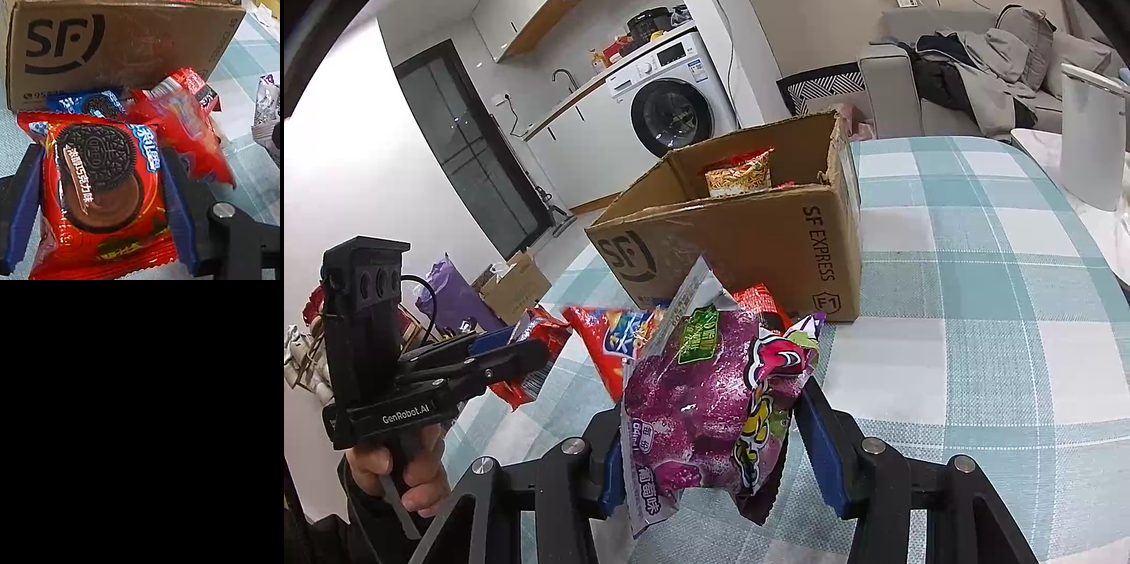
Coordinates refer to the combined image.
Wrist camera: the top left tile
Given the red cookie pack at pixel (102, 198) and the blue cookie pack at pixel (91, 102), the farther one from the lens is the blue cookie pack.
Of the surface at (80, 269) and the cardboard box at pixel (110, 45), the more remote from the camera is the cardboard box at pixel (110, 45).
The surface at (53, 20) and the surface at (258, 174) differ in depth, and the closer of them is the surface at (53, 20).
